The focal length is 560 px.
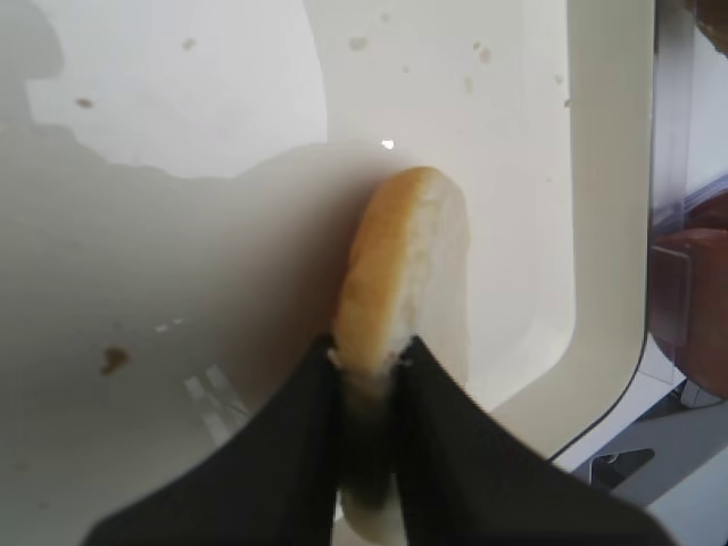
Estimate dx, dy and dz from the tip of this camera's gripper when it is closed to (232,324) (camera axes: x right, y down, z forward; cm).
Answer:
(-3.5, -0.8, 2.1)

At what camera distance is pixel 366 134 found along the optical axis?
148mm

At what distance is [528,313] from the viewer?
0.684 ft

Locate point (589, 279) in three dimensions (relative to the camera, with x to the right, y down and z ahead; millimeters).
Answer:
(86, 12, 215)

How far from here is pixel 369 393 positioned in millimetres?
101

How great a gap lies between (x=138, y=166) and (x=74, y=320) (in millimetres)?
36

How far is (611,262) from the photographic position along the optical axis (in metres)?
0.206

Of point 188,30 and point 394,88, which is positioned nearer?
point 188,30

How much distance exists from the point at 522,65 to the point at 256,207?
9.5cm

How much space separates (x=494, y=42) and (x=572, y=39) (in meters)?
0.033

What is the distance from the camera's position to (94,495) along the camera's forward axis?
13.5 cm

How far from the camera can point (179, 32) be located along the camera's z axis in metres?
0.117

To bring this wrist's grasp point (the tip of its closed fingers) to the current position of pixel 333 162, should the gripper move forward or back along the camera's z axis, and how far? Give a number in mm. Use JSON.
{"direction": "forward", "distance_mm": 24}

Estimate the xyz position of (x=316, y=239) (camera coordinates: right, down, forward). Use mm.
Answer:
(-13, -2, 149)

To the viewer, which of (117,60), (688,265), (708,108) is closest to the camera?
(117,60)

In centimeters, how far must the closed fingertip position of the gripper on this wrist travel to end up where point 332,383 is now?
2.6

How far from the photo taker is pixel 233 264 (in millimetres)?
138

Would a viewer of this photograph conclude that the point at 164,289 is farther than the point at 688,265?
No

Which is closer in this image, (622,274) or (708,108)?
(622,274)

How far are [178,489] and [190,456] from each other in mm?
91

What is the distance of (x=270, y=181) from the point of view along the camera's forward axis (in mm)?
137

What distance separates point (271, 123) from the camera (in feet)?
0.437

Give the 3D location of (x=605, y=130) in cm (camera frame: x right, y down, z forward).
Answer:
(8.0, -3.9, 18.6)

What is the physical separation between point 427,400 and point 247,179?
7.2 centimetres

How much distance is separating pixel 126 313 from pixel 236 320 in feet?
0.086

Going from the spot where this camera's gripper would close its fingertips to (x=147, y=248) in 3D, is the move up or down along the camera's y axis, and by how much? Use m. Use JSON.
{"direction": "up", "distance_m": 0.028}

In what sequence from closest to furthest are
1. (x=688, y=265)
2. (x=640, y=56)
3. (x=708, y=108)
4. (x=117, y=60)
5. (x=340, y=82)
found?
(x=117, y=60)
(x=340, y=82)
(x=640, y=56)
(x=688, y=265)
(x=708, y=108)
